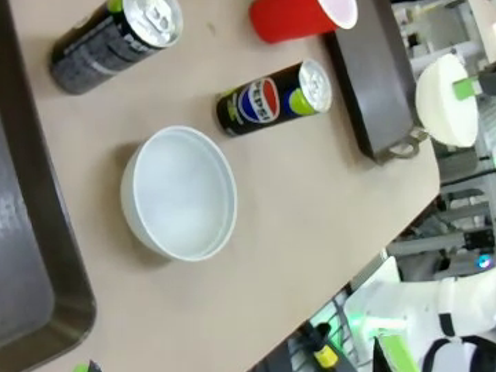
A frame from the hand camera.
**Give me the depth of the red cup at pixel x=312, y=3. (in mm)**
about 532 mm

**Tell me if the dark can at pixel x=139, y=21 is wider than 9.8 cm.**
no

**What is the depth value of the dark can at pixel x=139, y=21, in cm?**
about 32.7 cm

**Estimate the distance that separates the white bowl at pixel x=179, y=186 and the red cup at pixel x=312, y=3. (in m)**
about 0.257 m

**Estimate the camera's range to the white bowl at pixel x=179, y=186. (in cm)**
about 47.1 cm

